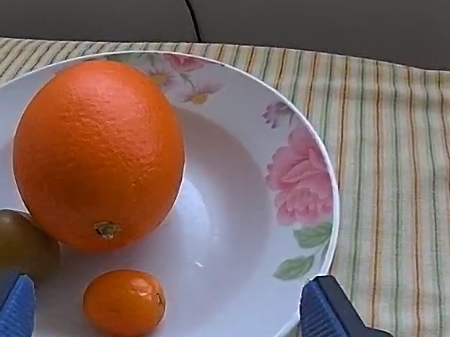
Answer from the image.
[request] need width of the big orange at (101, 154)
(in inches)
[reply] 2.5
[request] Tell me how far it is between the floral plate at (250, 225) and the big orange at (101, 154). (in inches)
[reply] 2.7
